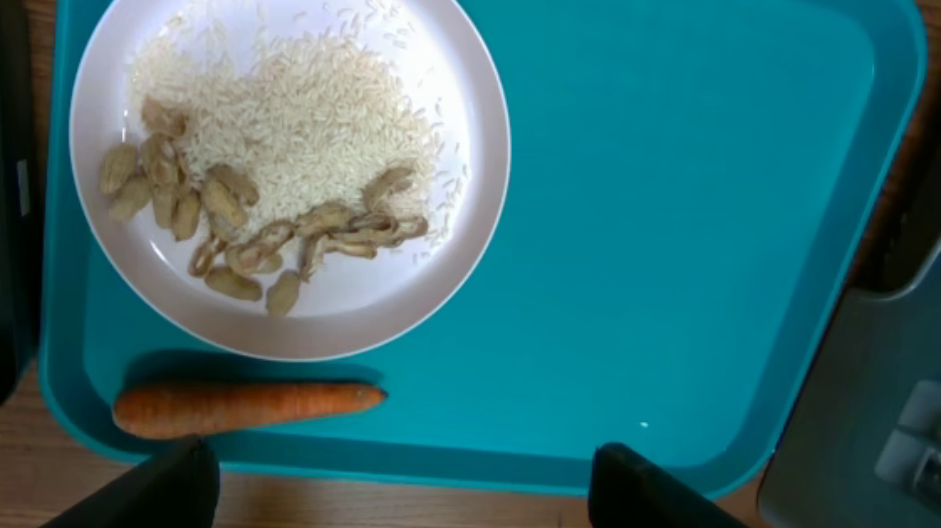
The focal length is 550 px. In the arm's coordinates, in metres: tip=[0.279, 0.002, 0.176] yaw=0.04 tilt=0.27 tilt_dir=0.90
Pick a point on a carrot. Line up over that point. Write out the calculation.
Carrot: at (163, 411)
Going straight down, the gripper lands at: (340, 254)
Error right in the image ≈ -0.085 m
Error up in the image ≈ -0.070 m
Image right, in the arm's axes = (cos(yaw), sin(yaw)) = (cos(0.04), sin(0.04)) = (0.999, 0.040)
Image up, in the arm's axes = (-sin(yaw), cos(yaw)) = (-0.040, 0.999)
Move = error right × image right + error up × image up = -0.085 × (0.999, 0.040) + (-0.070) × (-0.040, 0.999) = (-0.082, -0.073) m
New position = tip + move = (0.279, 0.002) + (-0.082, -0.073) = (0.197, -0.071) m
Distance to move = √((-0.082)² + (-0.073)²) = 0.110 m
Lined up to begin with (within 0.02 m)? 0.110 ≥ 0.02, so no
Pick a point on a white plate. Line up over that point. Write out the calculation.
White plate: at (368, 300)
Going straight down, the gripper lands at: (340, 254)
Error right in the image ≈ 0.013 m
Error up in the image ≈ -0.026 m
Image right, in the arm's axes = (cos(yaw), sin(yaw)) = (cos(0.04), sin(0.04)) = (0.999, 0.040)
Image up, in the arm's axes = (-sin(yaw), cos(yaw)) = (-0.040, 0.999)
Move = error right × image right + error up × image up = 0.013 × (0.999, 0.040) + (-0.026) × (-0.040, 0.999) = (0.014, -0.025) m
New position = tip + move = (0.279, 0.002) + (0.014, -0.025) = (0.293, -0.023) m
Distance to move = √(0.014² + (-0.025)²) = 0.029 m
Lined up to begin with (within 0.02 m)? 0.029 ≥ 0.02, so no
